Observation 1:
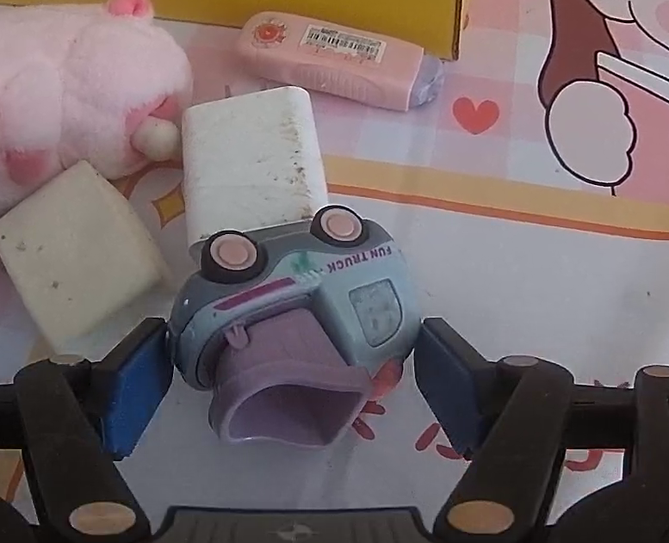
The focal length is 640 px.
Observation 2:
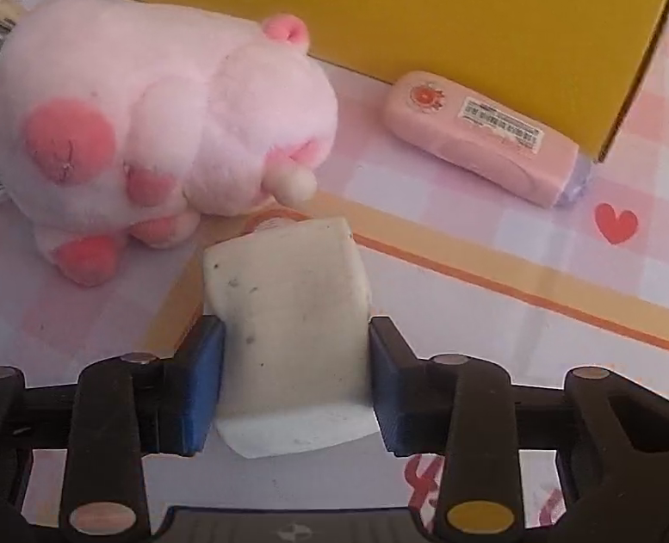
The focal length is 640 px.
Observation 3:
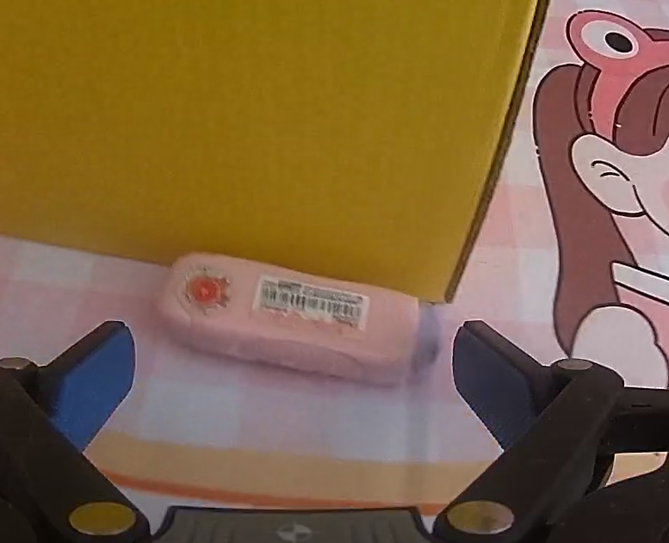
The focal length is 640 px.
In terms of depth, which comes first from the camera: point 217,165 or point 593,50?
point 217,165
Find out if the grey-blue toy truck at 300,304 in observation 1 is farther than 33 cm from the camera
no
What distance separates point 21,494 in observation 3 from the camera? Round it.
6 cm
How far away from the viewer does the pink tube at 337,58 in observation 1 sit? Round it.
22 cm
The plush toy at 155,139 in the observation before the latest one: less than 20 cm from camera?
yes
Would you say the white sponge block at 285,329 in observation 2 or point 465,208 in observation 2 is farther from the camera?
point 465,208 in observation 2
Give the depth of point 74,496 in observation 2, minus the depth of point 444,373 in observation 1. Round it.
-5 cm
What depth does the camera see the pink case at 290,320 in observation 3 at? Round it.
17 cm
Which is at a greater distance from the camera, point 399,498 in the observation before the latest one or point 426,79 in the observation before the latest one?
point 426,79 in the observation before the latest one
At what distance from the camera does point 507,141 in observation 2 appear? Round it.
21 cm
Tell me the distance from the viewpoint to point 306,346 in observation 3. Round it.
16 cm
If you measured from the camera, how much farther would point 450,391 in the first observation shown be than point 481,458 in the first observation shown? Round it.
4 cm
